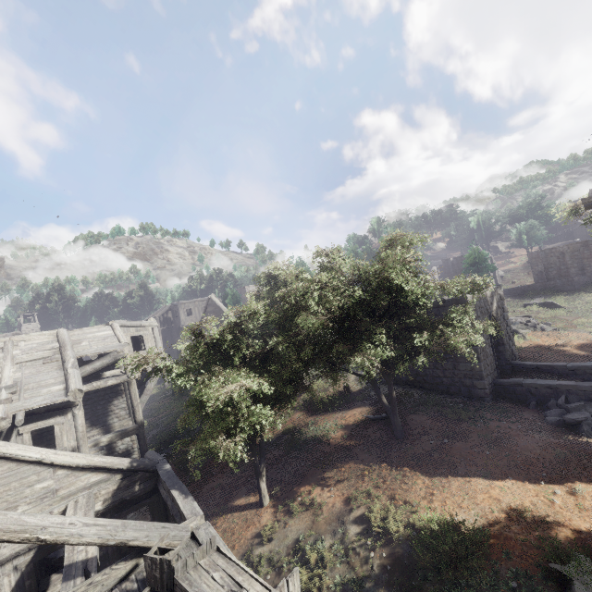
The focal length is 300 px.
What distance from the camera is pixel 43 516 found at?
18.1 feet

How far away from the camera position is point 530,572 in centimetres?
660

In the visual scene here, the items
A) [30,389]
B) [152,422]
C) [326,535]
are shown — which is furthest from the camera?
[152,422]

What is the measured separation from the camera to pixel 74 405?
12367 mm

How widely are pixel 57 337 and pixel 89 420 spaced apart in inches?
192

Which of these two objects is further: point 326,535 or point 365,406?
point 365,406

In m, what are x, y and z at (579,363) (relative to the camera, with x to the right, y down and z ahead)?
(14.47, 3.47, 15.11)

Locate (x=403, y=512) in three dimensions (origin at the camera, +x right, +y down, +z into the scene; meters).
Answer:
(3.09, 6.21, 8.48)

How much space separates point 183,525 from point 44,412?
891 cm

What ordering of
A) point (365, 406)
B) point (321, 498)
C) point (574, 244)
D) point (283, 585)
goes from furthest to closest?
point (574, 244) > point (365, 406) > point (321, 498) > point (283, 585)

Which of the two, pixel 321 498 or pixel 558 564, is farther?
pixel 321 498

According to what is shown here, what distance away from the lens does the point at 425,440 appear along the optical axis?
11.7 metres

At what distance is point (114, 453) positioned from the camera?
16.7m

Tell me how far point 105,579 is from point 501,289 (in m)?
21.5

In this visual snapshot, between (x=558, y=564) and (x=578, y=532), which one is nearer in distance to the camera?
(x=558, y=564)

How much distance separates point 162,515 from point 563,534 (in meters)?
12.1

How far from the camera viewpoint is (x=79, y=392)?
12.0 metres

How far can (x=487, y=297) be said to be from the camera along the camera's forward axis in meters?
16.6

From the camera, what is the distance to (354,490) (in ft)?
33.2

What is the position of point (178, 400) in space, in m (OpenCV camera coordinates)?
(-11.45, 10.18, 28.95)

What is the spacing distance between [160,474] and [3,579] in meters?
4.41

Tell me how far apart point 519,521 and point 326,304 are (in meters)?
7.73

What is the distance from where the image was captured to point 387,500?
9.38 meters
